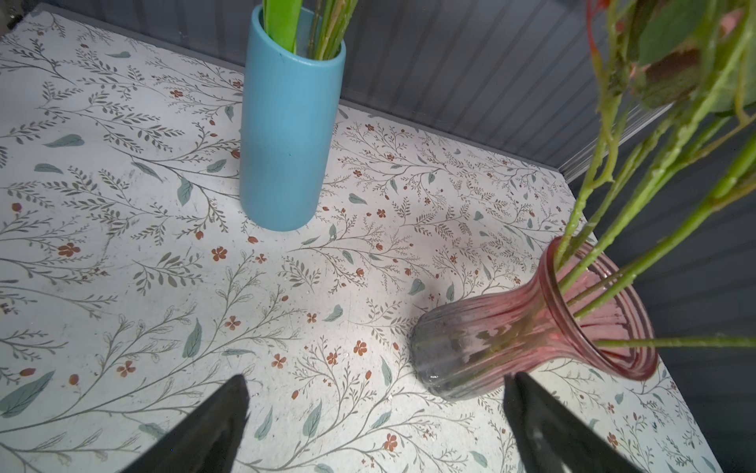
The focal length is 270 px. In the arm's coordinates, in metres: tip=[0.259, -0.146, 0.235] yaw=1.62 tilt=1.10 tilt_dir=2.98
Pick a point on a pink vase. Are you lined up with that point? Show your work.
Pink vase: pixel (482, 340)
Spot straight below the gripper: (293, 415)
Offset right in the picture ≈ 0.144 m
Offset up in the picture ≈ 0.051 m
Picture right, in the arm's axes = (cos(yaw), sin(yaw)) = (cos(1.62), sin(1.62)) = (-0.049, 0.999)
Picture up, in the arm's axes = (-sin(yaw), cos(yaw)) = (-0.999, -0.049)
Move = offset right × picture right + offset up × picture up = 0.144 × (-0.049, 0.999) + 0.051 × (-0.999, -0.049) = (-0.058, 0.141) m
Goal = tip + move = (0.259, -0.146) + (-0.058, 0.141) = (0.201, -0.005) m
Length of the move = √((-0.058)² + 0.141²) = 0.152 m
Lined up (within 0.02 m)? 0.152 ≥ 0.02, so no
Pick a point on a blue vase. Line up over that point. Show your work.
Blue vase: pixel (286, 135)
Spot straight below the gripper: (293, 415)
Offset right in the picture ≈ -0.057 m
Offset up in the picture ≈ 0.189 m
Picture right, in the arm's axes = (cos(yaw), sin(yaw)) = (cos(1.62), sin(1.62)) = (-0.049, 0.999)
Picture up, in the arm's axes = (-sin(yaw), cos(yaw)) = (-0.999, -0.049)
Move = offset right × picture right + offset up × picture up = -0.057 × (-0.049, 0.999) + 0.189 × (-0.999, -0.049) = (-0.186, -0.066) m
Goal = tip + move = (0.259, -0.146) + (-0.186, -0.066) = (0.073, -0.212) m
Length of the move = √((-0.186)² + (-0.066)²) = 0.197 m
Already lined up (within 0.02 m)? 0.197 ≥ 0.02, so no
